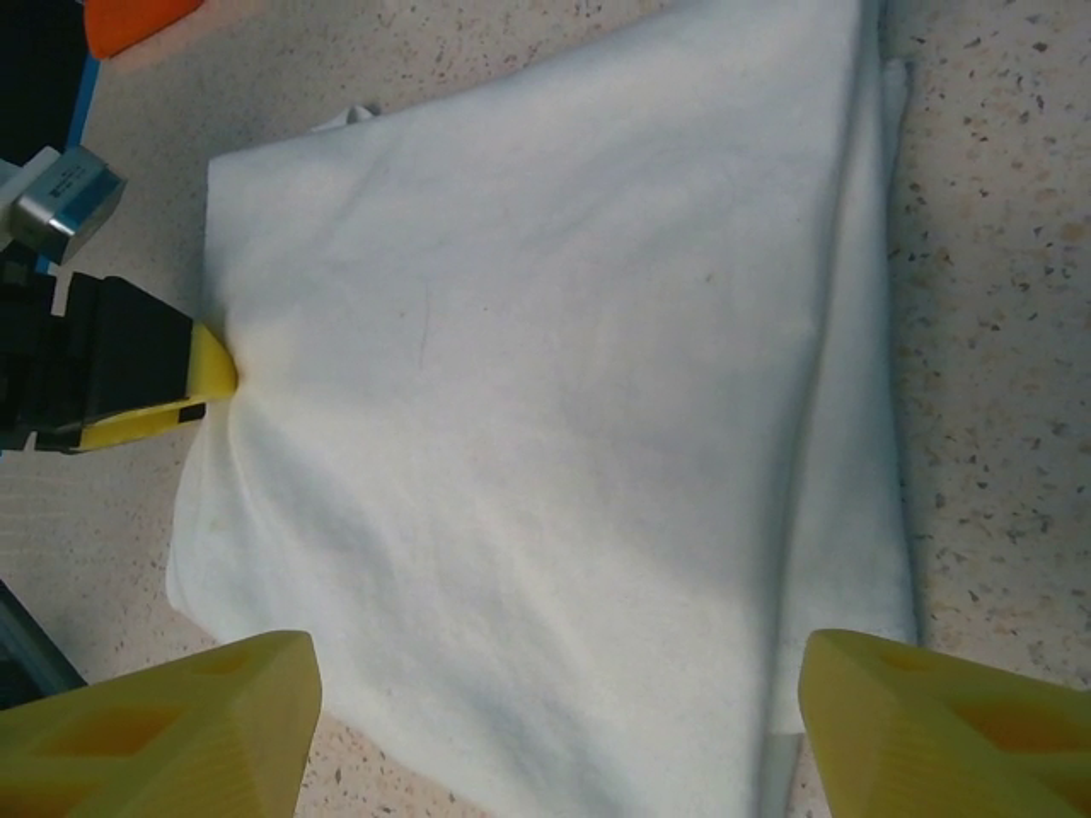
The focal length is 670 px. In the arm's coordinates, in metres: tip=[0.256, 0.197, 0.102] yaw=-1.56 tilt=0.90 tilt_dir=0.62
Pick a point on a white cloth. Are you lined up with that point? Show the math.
White cloth: at (551, 447)
Spot straight below the gripper: (773, 626)
Error right in the image: about -0.062 m
Error up in the image: about 0.052 m
Image right, in the arm's axes = (cos(yaw), sin(yaw)) = (cos(-1.56), sin(-1.56)) = (0.011, -1.000)
Image up, in the arm's axes = (-sin(yaw), cos(yaw)) = (1.000, 0.011)
Move = error right * image right + error up * image up = -0.062 * (0.011, -1.000) + 0.052 * (1.000, 0.011) = (0.051, 0.063) m
Goal = tip + move = (0.256, 0.197) + (0.051, 0.063) = (0.307, 0.260) m
Length of the move = sqrt(0.051^2 + 0.063^2) = 0.081 m
Lined up (within 0.02 m)? 0.081 >= 0.02, so no
